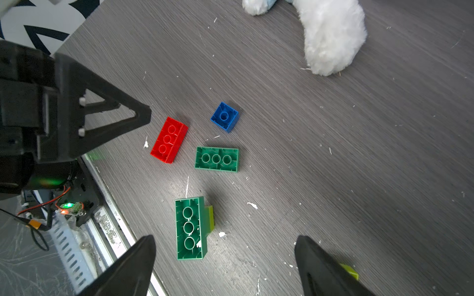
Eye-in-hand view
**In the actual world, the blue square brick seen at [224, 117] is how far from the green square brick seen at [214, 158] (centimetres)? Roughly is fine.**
6 centimetres

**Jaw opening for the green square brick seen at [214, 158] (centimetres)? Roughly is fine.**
3 centimetres

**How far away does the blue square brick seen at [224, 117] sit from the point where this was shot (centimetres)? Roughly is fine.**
26 centimetres

